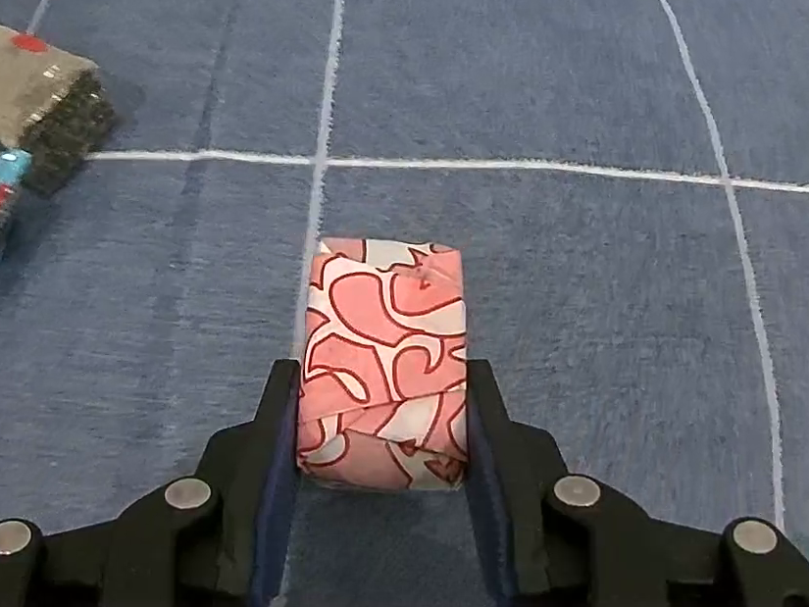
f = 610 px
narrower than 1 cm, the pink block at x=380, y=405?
nope
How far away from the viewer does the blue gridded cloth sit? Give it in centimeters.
15.4 cm
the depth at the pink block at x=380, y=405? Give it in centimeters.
10.3 cm
